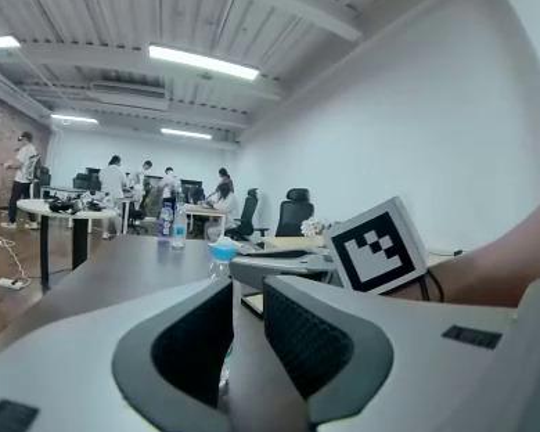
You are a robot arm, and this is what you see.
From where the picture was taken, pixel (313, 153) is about 2.71 meters away.
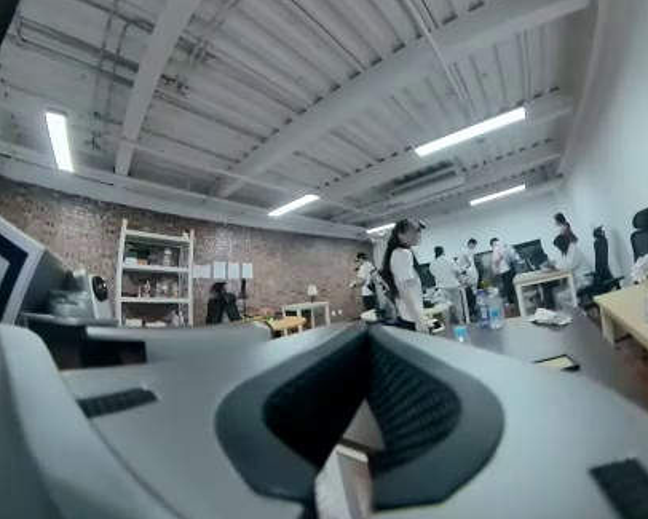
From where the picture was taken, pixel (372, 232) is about 5.70 meters away.
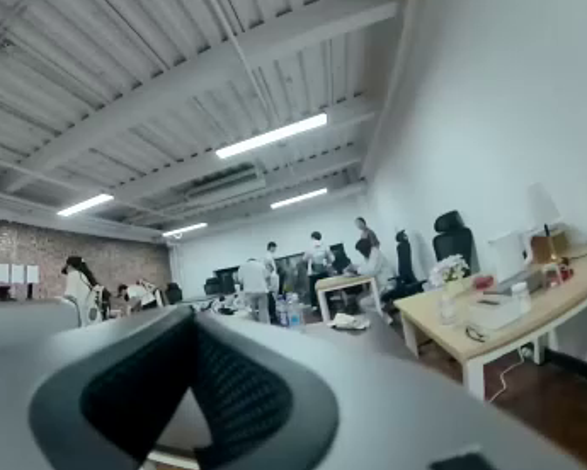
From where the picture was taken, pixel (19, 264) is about 2.65 meters away.
